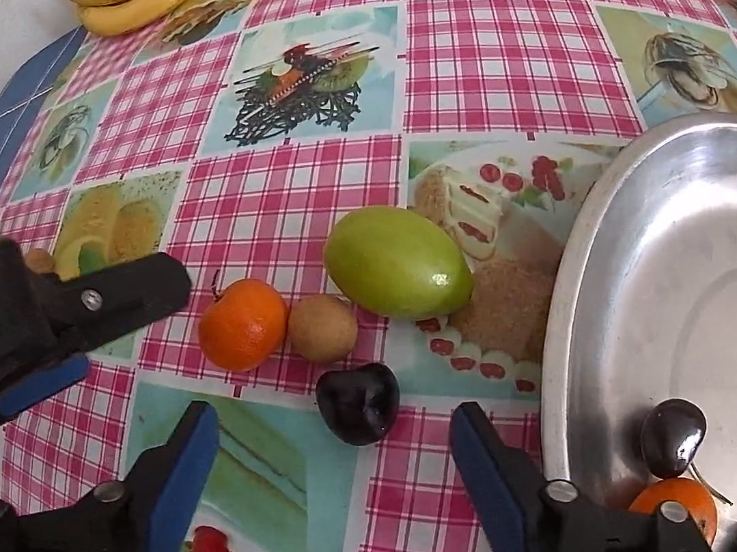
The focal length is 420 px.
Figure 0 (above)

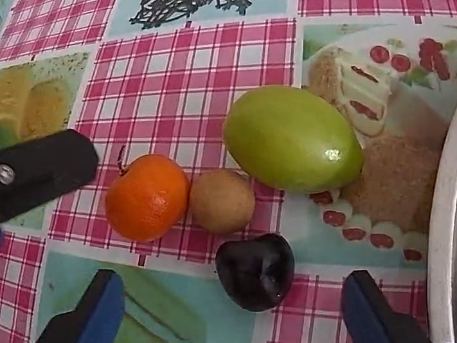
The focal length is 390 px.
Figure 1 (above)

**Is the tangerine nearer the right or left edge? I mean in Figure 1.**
Left.

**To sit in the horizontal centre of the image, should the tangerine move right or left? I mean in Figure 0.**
Right.

